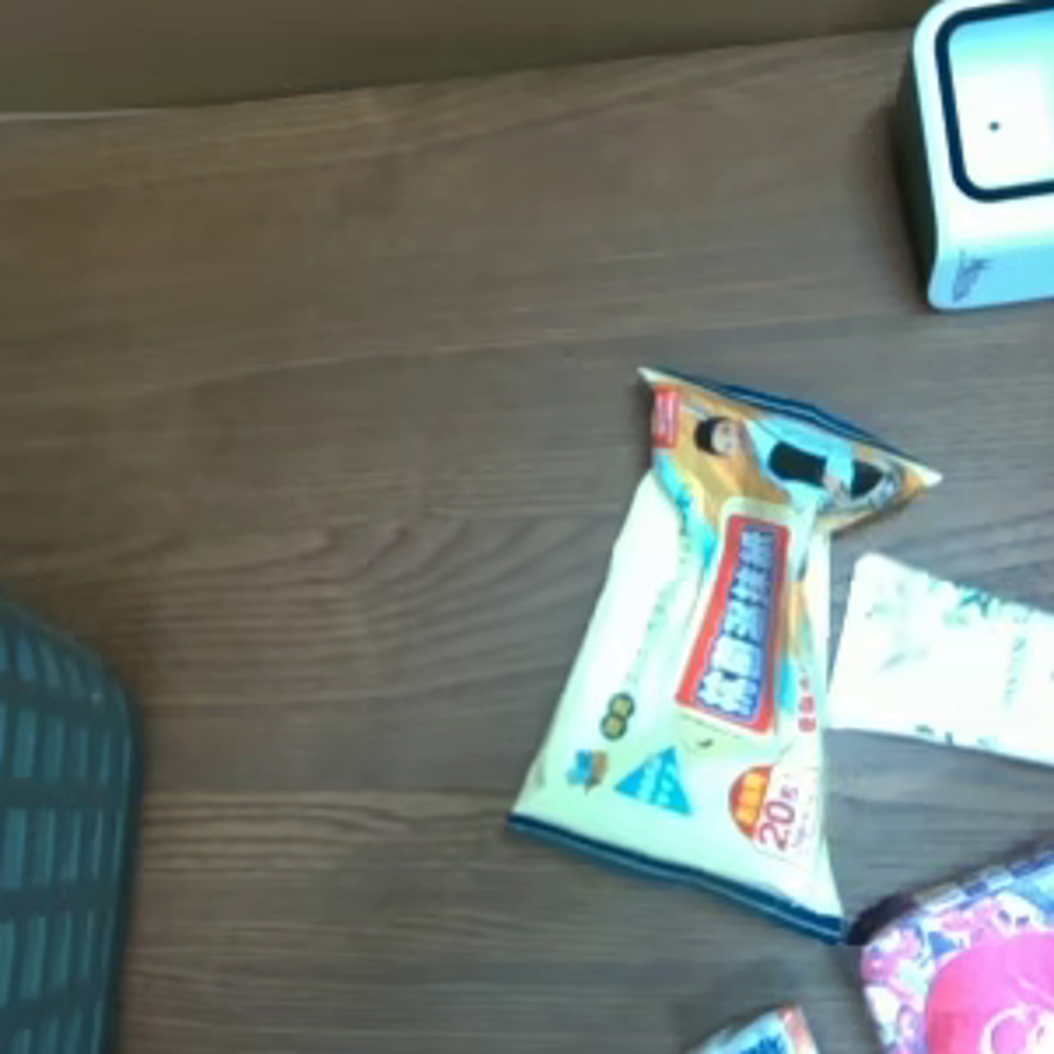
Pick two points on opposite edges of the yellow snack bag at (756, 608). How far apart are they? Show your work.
Physical size ≈ 21.0 cm
Endpoints: (675, 877), (816, 411)
Apparent size = sqrt((816 - 675)^2 + (877 - 411)^2) = 487 px
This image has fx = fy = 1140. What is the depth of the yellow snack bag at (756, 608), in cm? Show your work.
Distance = focal length * physical size / apparent size = 1140 * 21.0 / 487 = 49.2 cm
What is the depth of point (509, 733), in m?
0.516
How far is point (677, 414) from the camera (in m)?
0.524
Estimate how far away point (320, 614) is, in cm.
54.9
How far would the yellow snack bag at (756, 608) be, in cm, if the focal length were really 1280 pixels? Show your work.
Distance = focal length * physical size / apparent size = 1280 * 21.0 / 487 = 55.2 cm
